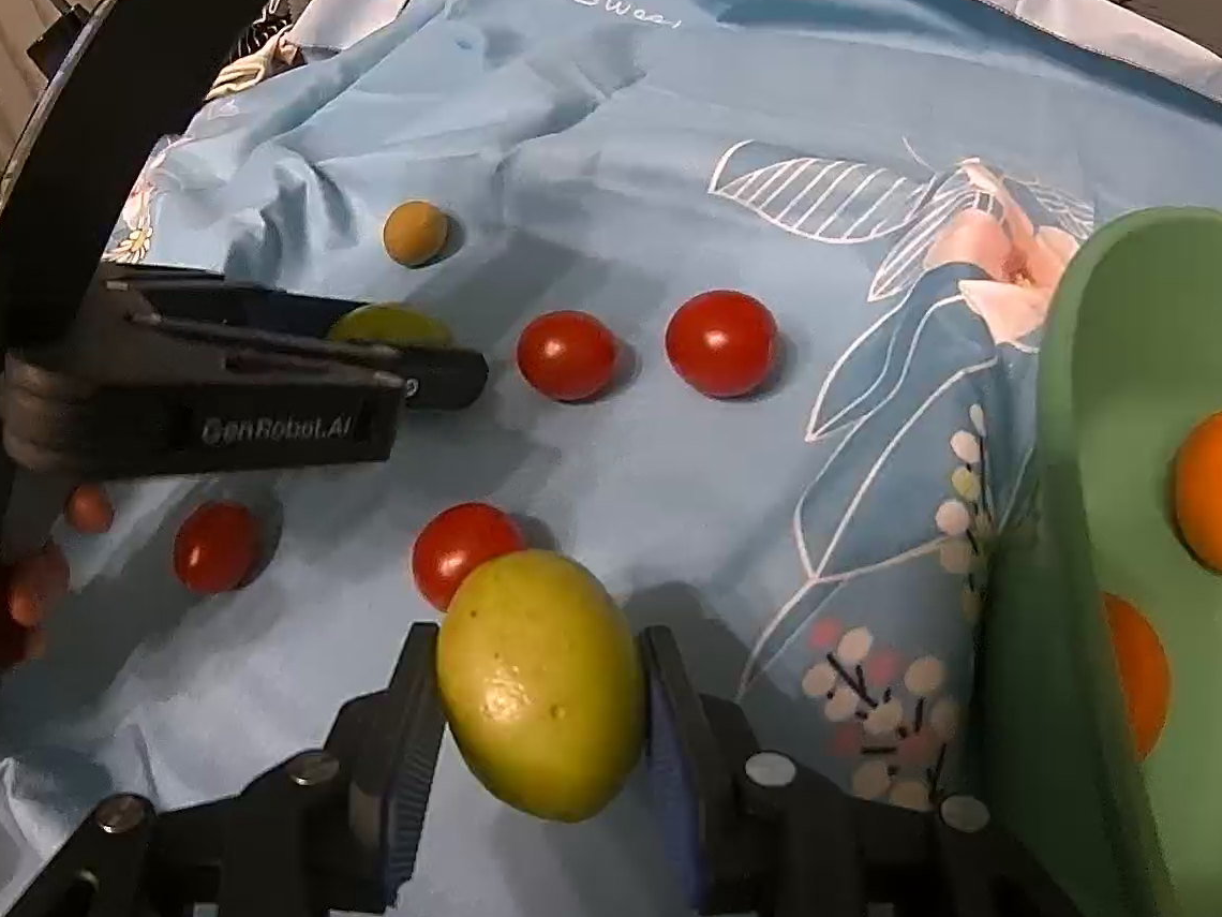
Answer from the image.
The width of the yellow-green fruit at [541, 685] is 3.1 centimetres.
The z-distance from the camera to the red tomato at [719, 341] is 17.1 centimetres.
